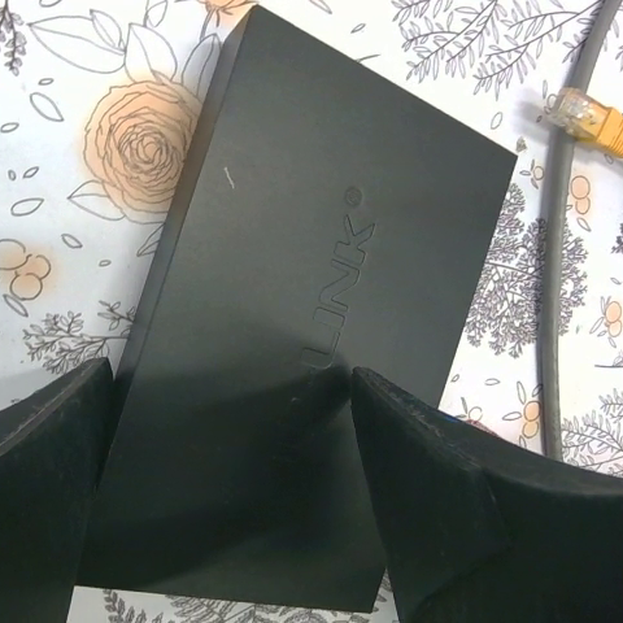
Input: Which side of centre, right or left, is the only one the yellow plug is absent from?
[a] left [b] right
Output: [a] left
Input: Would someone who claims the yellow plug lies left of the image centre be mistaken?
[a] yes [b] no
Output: [a] yes
